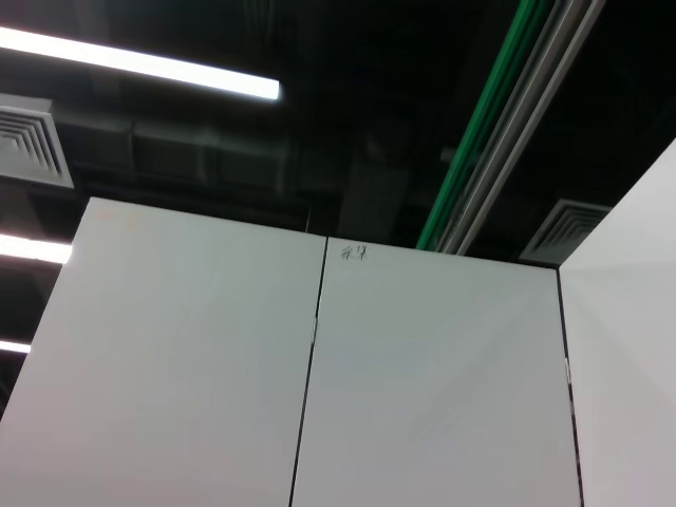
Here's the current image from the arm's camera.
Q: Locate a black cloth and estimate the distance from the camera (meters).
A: No black cloth in view
